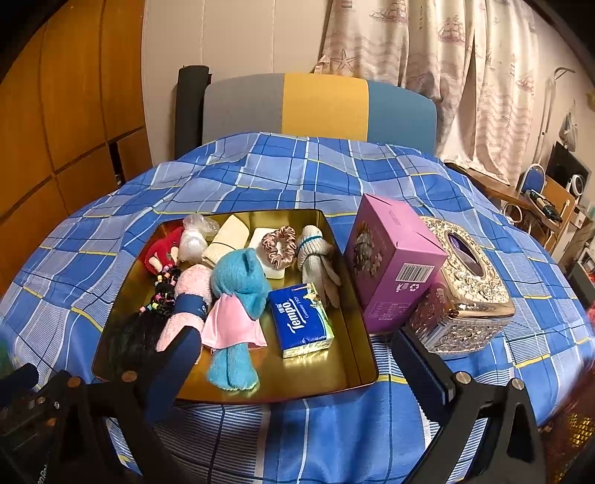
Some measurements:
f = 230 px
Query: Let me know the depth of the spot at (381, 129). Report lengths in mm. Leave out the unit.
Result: 868
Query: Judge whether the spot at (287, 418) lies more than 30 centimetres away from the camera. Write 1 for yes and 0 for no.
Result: 0
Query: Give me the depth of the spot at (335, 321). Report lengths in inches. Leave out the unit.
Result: 10
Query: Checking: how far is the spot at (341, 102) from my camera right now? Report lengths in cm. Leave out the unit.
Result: 82
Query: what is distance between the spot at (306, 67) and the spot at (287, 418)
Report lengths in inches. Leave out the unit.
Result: 53
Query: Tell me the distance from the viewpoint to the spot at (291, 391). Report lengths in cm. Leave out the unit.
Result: 20
